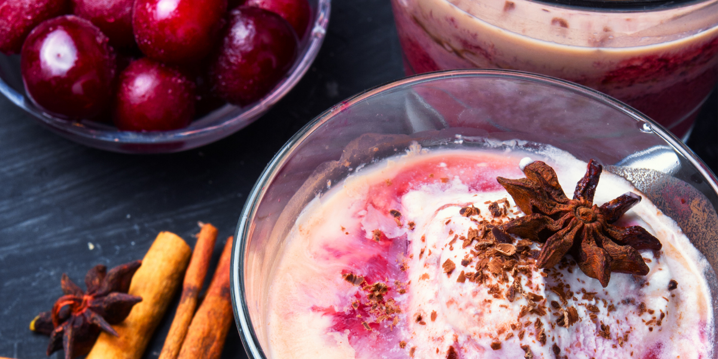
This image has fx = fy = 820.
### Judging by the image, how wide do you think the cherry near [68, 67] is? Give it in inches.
about 0.9 inches

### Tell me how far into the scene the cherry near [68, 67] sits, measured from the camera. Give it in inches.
about 7.0 inches

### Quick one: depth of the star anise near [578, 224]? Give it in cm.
about 14.7 centimeters

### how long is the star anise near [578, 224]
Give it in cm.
about 3.1 centimeters

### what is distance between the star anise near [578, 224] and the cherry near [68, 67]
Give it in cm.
about 11.1 centimeters

